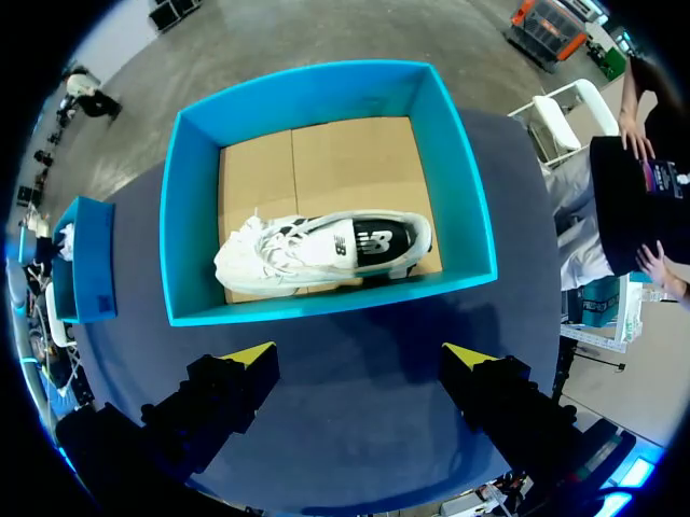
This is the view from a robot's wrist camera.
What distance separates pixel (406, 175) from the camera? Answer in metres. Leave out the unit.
0.344
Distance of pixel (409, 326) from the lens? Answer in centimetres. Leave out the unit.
34.3
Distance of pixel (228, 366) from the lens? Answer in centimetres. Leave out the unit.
6.7
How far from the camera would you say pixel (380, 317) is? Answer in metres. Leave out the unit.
0.341
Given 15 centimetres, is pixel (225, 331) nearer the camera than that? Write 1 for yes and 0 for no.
0
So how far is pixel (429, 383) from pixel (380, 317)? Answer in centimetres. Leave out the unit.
15.6
